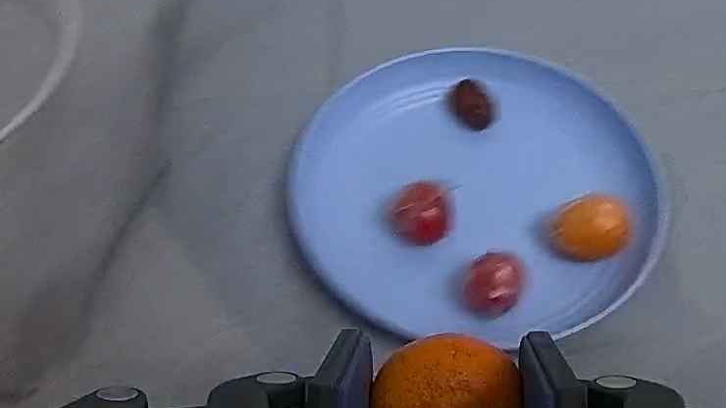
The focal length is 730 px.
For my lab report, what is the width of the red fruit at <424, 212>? approximately 3.1 cm
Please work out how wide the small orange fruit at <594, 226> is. approximately 4.3 cm
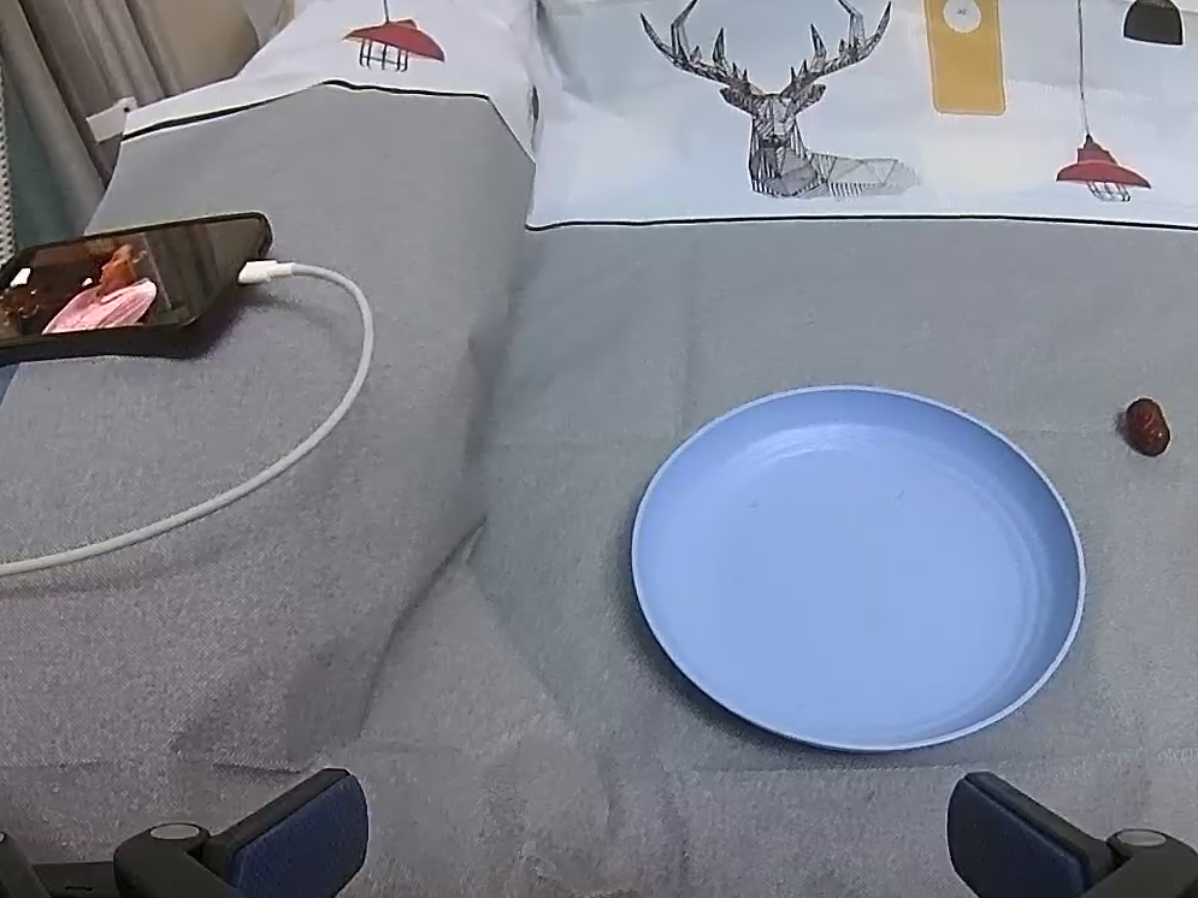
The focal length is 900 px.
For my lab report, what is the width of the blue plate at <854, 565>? approximately 19.8 cm
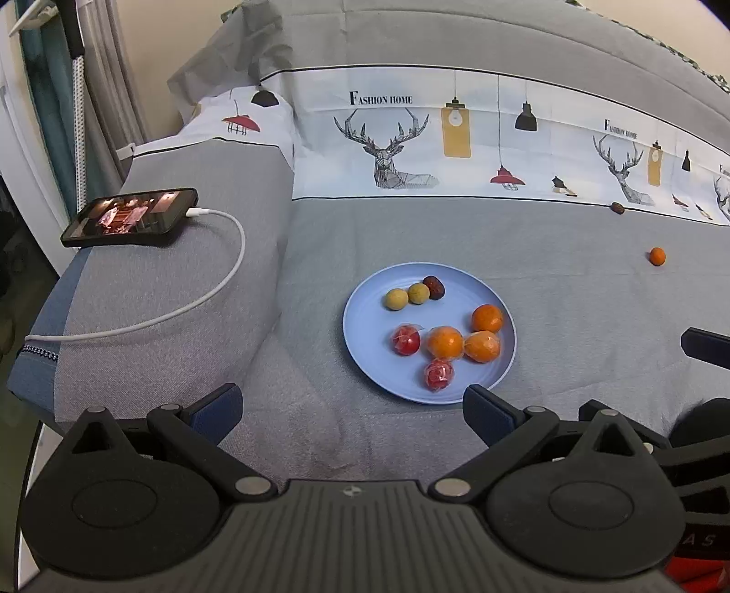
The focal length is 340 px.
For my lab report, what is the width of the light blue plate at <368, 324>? approximately 19.8 cm
